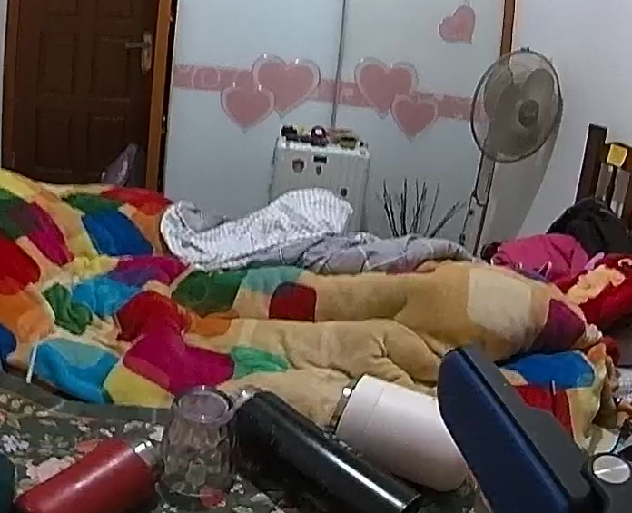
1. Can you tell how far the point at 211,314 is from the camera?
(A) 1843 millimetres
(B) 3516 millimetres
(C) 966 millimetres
(C) 966 millimetres
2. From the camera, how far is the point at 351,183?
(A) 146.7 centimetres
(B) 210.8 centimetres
(B) 210.8 centimetres
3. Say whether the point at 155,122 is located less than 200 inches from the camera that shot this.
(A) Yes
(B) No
(A) Yes
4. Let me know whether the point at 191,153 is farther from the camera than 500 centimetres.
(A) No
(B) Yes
(A) No
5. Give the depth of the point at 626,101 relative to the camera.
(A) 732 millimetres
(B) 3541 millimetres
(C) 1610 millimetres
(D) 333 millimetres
(C) 1610 millimetres
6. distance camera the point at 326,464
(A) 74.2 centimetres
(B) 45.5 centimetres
(B) 45.5 centimetres
